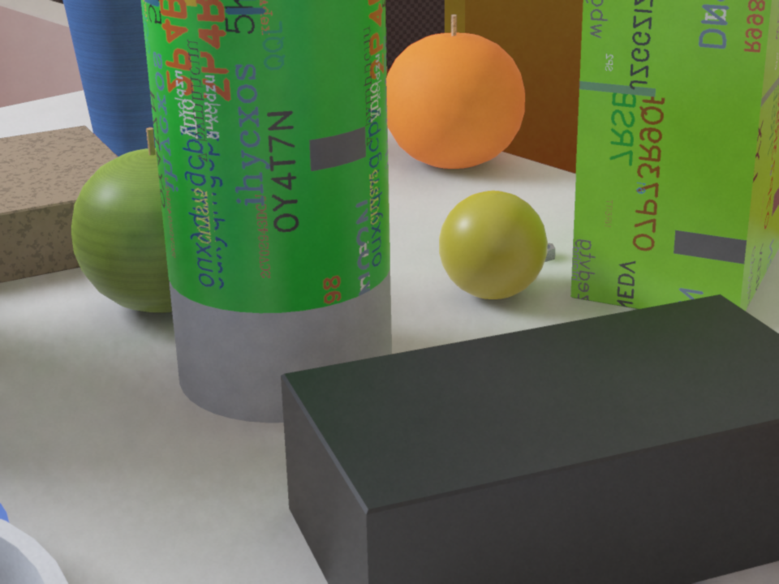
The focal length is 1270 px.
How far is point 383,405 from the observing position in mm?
334

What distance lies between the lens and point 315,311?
1.324ft

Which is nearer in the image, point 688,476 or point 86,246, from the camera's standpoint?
point 688,476

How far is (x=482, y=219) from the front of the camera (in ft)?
1.575

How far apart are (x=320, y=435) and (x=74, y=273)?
0.248 m

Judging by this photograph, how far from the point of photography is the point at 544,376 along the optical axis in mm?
346

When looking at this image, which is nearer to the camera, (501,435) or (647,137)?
(501,435)

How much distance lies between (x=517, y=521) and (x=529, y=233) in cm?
19.4

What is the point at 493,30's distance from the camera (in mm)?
2060

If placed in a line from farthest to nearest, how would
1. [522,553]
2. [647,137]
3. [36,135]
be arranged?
[36,135] → [647,137] → [522,553]

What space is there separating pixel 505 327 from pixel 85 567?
194 millimetres

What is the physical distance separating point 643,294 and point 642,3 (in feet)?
0.366

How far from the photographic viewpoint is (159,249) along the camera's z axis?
0.462 meters

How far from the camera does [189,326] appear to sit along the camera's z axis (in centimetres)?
41.7

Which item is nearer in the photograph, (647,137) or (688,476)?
(688,476)

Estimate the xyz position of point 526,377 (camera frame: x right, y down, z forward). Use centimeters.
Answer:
(3.7, 2.3, 34.6)

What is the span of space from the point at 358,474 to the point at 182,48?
0.477 feet

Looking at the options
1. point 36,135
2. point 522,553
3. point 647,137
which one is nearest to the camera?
point 522,553

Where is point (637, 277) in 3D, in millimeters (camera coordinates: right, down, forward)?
(95, -5, 486)

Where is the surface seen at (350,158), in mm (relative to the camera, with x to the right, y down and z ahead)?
(-12, -41, 391)

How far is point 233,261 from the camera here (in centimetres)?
39.5

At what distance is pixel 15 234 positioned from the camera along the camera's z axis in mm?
522

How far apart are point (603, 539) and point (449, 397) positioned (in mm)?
54
